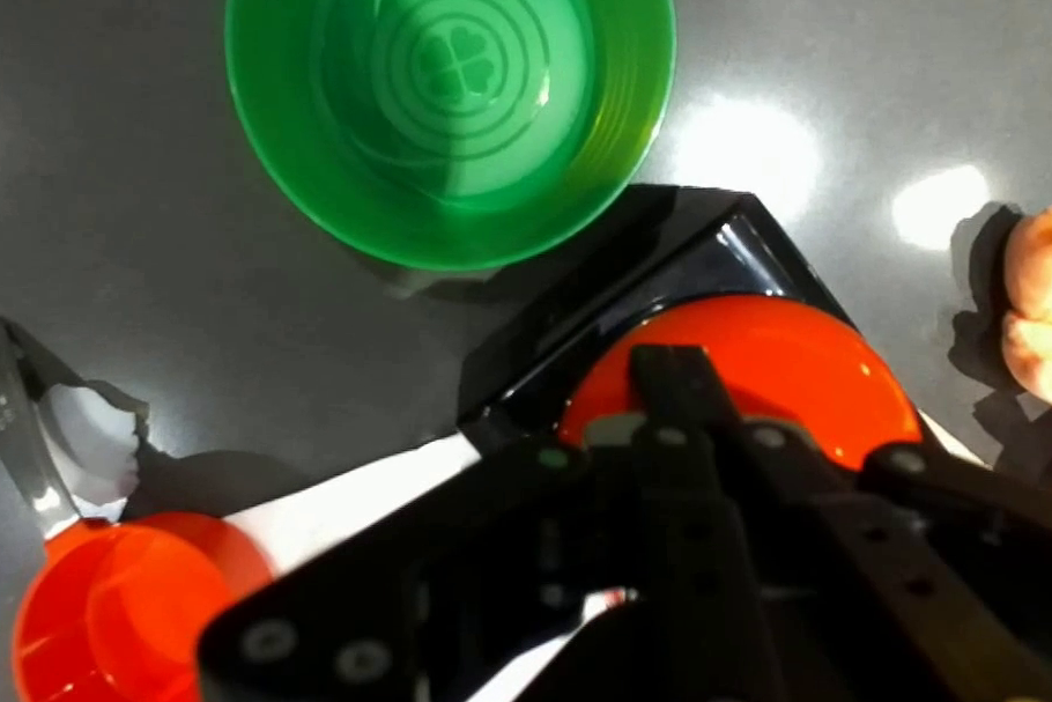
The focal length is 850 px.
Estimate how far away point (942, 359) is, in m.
0.295
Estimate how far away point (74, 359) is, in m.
0.288
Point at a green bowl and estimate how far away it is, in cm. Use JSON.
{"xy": [452, 27], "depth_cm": 26.7}
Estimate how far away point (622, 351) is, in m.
0.198
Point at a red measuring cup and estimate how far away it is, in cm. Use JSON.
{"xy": [138, 578], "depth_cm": 28.7}
